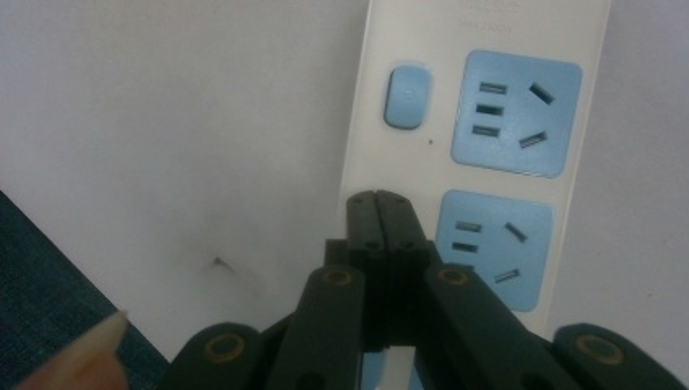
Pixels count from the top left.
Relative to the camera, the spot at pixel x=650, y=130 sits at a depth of 13.4 cm.
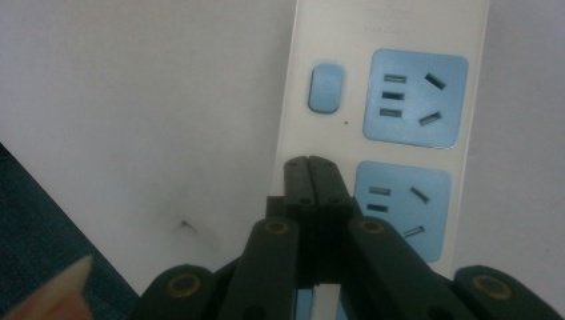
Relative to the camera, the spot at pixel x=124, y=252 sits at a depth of 15.2 cm.
